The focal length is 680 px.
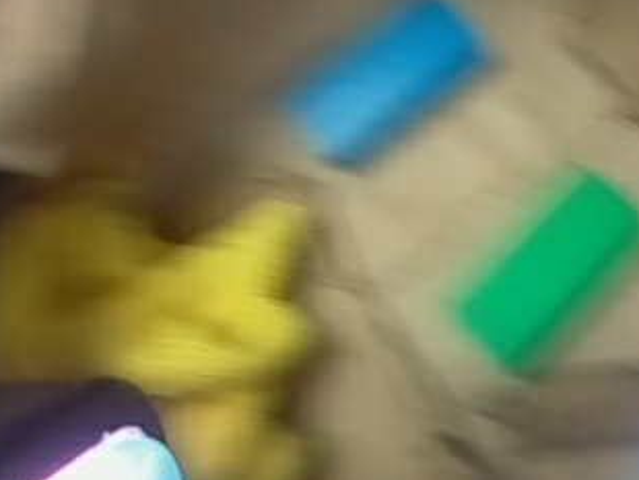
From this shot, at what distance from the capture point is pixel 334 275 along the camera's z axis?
0.22 metres

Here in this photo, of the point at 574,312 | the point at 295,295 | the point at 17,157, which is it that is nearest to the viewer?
the point at 17,157

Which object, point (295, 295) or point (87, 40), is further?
point (295, 295)

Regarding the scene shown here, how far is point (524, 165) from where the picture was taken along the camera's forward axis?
0.695 ft

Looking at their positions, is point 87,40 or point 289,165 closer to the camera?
point 87,40

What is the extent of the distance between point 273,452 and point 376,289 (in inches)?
2.28

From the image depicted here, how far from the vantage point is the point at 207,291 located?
0.634ft

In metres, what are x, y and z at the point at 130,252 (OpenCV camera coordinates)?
(-0.053, 0.003, 0.198)

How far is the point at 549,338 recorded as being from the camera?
19.0cm

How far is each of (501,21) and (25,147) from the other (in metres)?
0.15

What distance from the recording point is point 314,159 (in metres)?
0.23

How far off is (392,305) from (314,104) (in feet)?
0.23

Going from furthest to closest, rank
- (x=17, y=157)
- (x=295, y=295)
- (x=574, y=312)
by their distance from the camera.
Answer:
1. (x=295, y=295)
2. (x=574, y=312)
3. (x=17, y=157)

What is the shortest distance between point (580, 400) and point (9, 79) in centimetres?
16.9

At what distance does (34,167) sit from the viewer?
0.537 feet

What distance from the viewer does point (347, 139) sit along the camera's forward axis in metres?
0.22

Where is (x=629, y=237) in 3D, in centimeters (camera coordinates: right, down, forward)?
(8.9, 0.0, 18.9)

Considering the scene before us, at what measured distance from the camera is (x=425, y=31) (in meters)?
0.21

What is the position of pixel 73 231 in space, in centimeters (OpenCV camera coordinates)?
(-6.7, -0.2, 19.4)

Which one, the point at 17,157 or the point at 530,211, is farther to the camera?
the point at 530,211

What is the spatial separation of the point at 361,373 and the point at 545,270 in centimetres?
6.5

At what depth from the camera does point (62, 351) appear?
0.18 m

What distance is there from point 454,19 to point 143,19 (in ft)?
0.31
